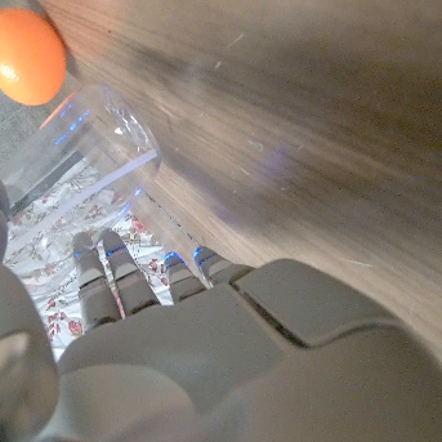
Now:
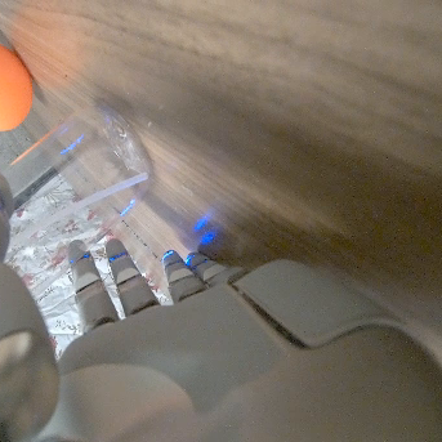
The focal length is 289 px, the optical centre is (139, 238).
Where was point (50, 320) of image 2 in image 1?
[77, 305]
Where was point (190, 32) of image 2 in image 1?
out of view
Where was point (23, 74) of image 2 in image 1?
[57, 42]
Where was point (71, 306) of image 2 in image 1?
hidden
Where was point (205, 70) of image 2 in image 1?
out of view
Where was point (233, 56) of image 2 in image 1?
out of view
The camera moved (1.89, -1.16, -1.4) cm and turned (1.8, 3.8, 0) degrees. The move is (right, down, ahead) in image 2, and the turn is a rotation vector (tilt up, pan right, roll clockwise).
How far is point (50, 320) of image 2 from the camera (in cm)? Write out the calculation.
Match in image 1: (77, 305)
Lens distortion: small, but non-square pixels can throw off triangulation
Depth by eye ≈ 68.3 cm
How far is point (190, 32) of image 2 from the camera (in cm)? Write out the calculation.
Match in image 1: out of view, so can't triangulate
Depth by eye ≈ 8.1 cm
